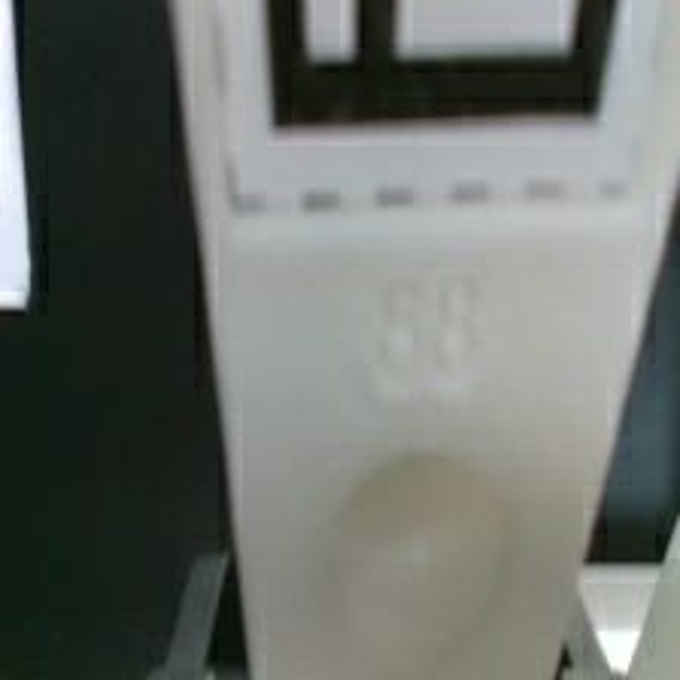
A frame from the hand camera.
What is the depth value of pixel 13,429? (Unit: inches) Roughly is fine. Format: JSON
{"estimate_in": 9}
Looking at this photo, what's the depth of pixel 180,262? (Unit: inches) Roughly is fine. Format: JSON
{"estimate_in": 8}
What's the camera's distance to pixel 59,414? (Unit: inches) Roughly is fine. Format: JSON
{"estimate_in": 9}
